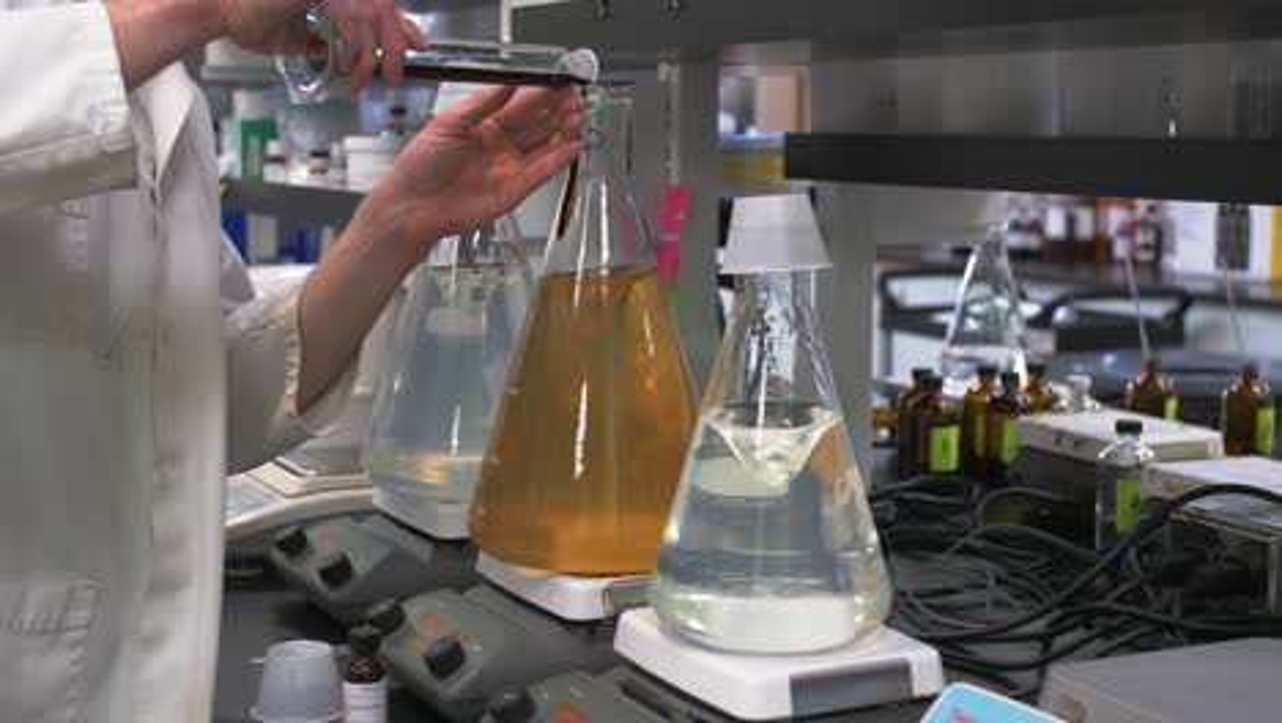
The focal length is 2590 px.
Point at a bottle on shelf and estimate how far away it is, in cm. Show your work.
Position in the image: (1121, 483)
Edges: (1105, 549), (1132, 420)
Size in the image = √((1132 - 1105)² + (549 - 420)²) = 132 px
Actual size ≈ 13.0 cm
Distance = focal length · actual size / size in the image = 2590 · 13.0 / 132 = 255.1 cm
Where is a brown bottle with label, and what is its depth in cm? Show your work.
Position in the image: (1003, 425)
Edges: (995, 480), (1014, 373)
Size in the image = √((1014 - 995)² + (480 - 373)²) = 109 px
Actual size ≈ 12.4 cm
Distance = focal length · actual size / size in the image = 2590 · 12.4 / 109 = 294.6 cm
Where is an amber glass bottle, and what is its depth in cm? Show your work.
Position in the image: (976, 420)
Edges: (968, 472), (984, 368)
Size in the image = √((984 - 968)² + (472 - 368)²) = 105 px
Actual size ≈ 12.2 cm
Distance = focal length · actual size / size in the image = 2590 · 12.2 / 105 = 300.9 cm
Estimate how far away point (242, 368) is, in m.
2.454
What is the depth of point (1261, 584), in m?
2.292
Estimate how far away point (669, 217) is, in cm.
280.6
